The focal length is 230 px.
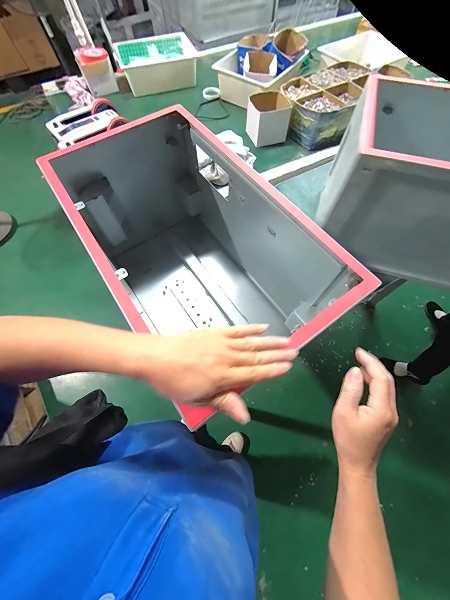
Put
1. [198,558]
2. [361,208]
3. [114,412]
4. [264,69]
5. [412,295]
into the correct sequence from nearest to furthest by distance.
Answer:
[198,558]
[114,412]
[361,208]
[264,69]
[412,295]

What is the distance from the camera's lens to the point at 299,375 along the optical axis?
4.051 ft

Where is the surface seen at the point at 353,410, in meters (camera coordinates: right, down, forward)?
(0.142, 0.123, 0.257)

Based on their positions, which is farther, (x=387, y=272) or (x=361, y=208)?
(x=387, y=272)

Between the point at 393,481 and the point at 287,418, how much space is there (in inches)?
22.36

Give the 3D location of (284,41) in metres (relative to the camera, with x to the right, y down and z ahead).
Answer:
(0.264, -1.153, 1.038)

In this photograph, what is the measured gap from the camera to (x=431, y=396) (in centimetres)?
116.4

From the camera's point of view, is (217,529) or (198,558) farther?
(217,529)

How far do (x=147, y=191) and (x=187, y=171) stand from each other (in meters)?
0.123

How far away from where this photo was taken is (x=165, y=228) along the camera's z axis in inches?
29.91

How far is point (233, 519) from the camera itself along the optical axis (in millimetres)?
251

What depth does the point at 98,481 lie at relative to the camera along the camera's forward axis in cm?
20.0

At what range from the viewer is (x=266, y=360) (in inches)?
9.53

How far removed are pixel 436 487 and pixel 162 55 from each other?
7.733 feet

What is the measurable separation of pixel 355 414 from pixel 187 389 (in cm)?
18.8

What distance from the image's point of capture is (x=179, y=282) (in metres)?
0.673

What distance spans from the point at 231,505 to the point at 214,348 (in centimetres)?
19.3

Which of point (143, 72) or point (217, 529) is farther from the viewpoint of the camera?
point (143, 72)

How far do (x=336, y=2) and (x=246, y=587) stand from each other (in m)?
2.836

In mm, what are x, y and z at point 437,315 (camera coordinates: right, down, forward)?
(1237, 91, 1357)

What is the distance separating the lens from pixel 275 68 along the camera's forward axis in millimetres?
991

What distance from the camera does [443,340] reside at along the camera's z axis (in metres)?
1.021

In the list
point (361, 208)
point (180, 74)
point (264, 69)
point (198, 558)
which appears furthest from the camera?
point (180, 74)
